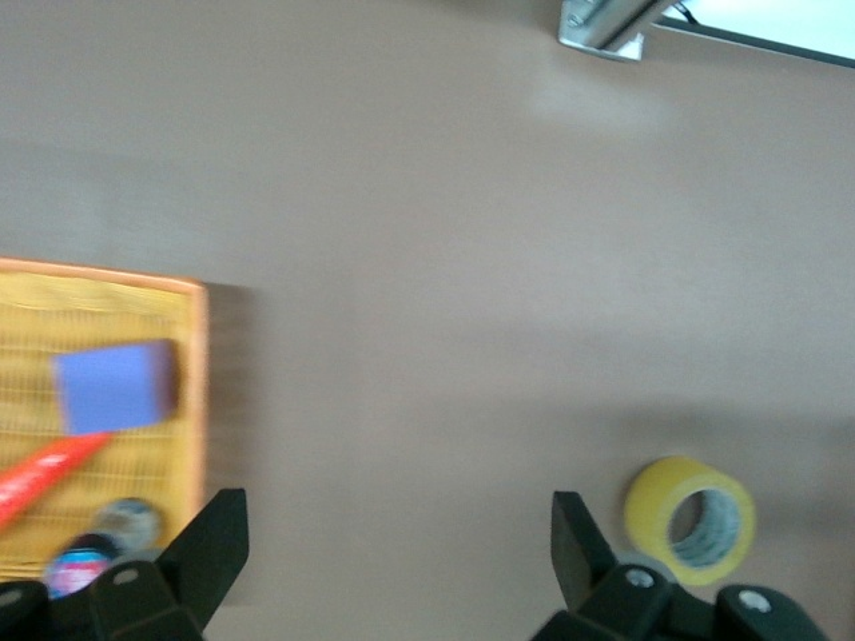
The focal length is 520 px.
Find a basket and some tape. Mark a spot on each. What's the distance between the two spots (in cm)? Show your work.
Basket: pixel (58, 307), depth ≈ 42.1 cm
Tape: pixel (719, 540), depth ≈ 50.1 cm
Offset in the image plane ≈ 62.9 cm
Depth offset = 50.1 − 42.1 = 8.0 cm
Straight-line distance = √(offset in the image plane² + depth offset²) = √(62.9² + 8.0²) = 63.4 cm
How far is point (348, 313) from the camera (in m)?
0.466
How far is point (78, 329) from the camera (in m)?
0.426
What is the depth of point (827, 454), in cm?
55.8
